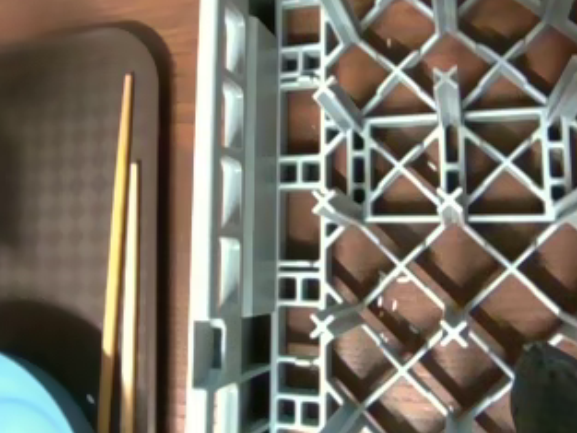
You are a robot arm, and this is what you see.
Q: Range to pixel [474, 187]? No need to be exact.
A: 13 inches, roughly.
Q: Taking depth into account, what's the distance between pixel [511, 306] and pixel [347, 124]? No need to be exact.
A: I'd say 5 inches.
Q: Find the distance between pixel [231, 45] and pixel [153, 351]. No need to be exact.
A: Straight line: 8 inches.
